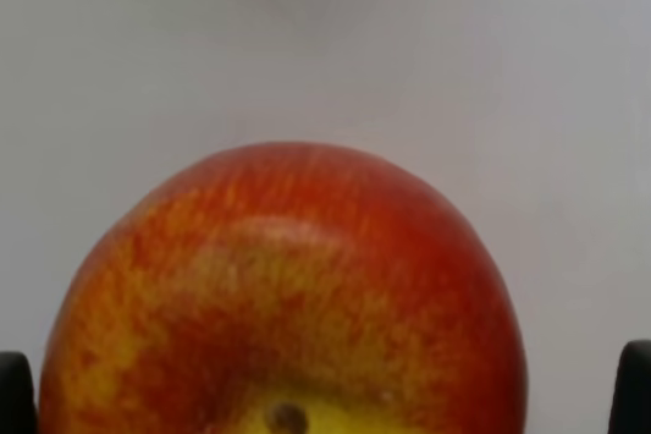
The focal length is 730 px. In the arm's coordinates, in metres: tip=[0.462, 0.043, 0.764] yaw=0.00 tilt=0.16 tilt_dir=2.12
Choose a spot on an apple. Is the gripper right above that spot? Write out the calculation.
Apple: at (296, 307)
Where the gripper would land: (331, 368)
Offset right in the image ≈ -0.004 m
Offset up in the image ≈ 0.018 m
Image right, in the arm's axes = (cos(yaw), sin(yaw)) = (cos(0.00), sin(0.00)) = (1.000, 0.000)
Image up, in the arm's axes = (-sin(yaw), cos(yaw)) = (0.000, 1.000)
Move = offset right · image right + offset up · image up = -0.004 · (1.000, 0.000) + 0.018 · (0.000, 1.000) = (-0.004, 0.018) m
New position = tip + move = (0.462, 0.043) + (-0.004, 0.018) = (0.458, 0.061) m
Length of the move = √((-0.004)² + 0.018²) = 0.018 m
Lined up (within 0.02 m)? 0.018 < 0.02, so yes
